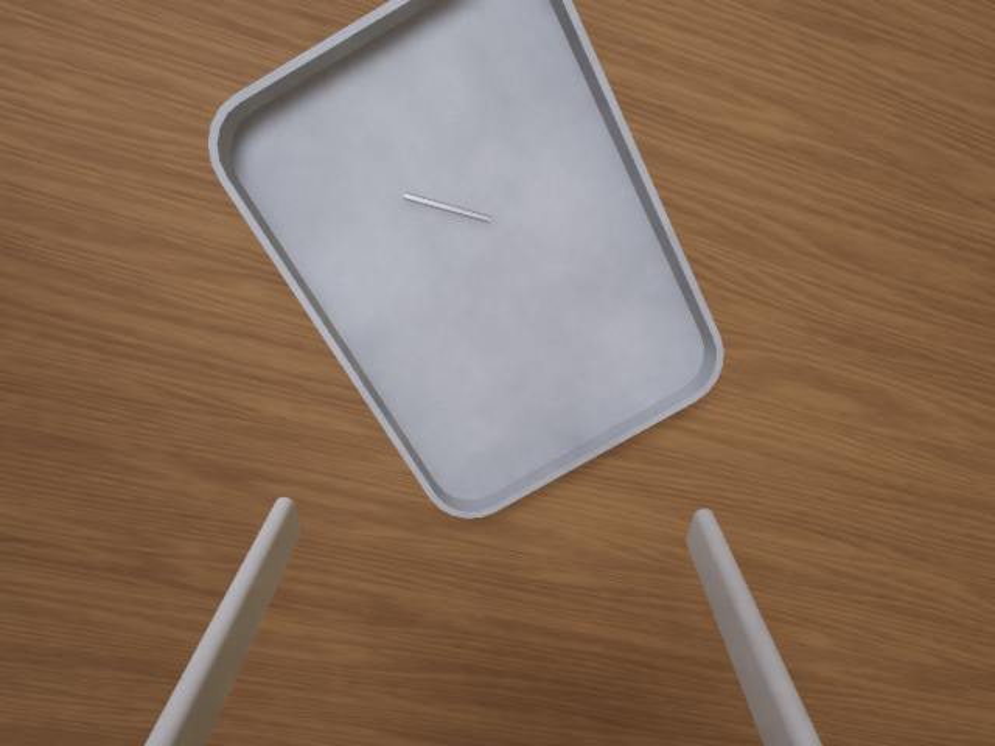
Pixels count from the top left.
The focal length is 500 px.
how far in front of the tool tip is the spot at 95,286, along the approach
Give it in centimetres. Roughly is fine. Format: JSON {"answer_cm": 12}
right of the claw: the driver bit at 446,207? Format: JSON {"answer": false}
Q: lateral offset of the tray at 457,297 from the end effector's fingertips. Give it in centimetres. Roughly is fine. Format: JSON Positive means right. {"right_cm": -2}
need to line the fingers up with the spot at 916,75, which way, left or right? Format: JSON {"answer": "right"}
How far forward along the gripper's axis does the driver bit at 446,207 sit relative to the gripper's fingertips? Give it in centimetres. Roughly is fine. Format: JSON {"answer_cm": 14}
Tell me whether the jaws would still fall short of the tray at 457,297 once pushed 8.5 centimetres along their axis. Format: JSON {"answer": true}
